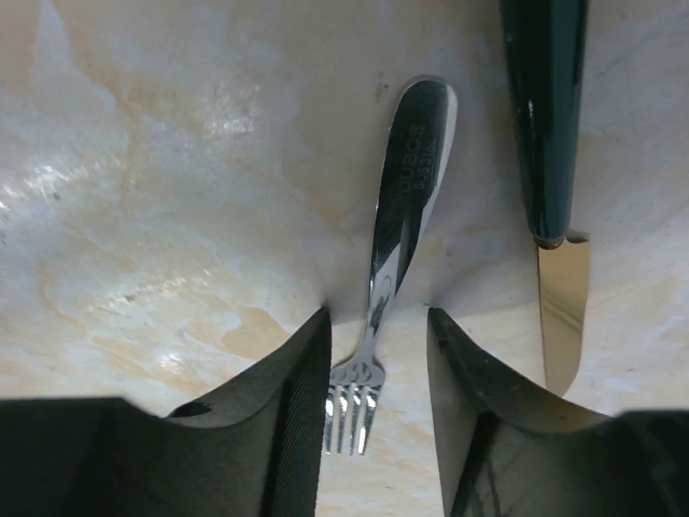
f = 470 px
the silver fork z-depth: 9.9 centimeters
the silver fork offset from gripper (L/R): 0.9 centimeters right
